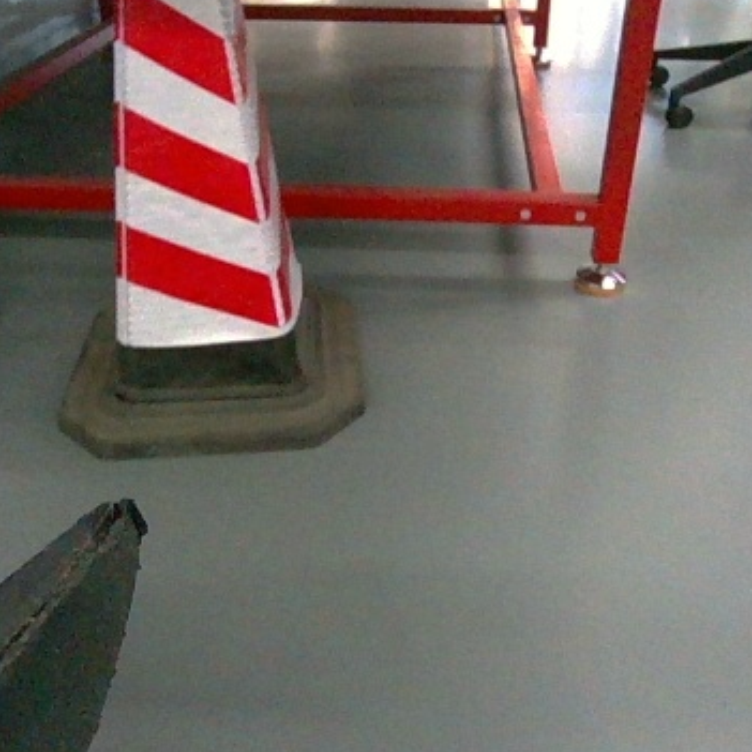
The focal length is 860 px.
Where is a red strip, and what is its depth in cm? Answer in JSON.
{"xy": [153, 26], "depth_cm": 86.7}
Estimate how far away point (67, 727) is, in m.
0.086
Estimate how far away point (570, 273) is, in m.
1.371
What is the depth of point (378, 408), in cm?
106.4
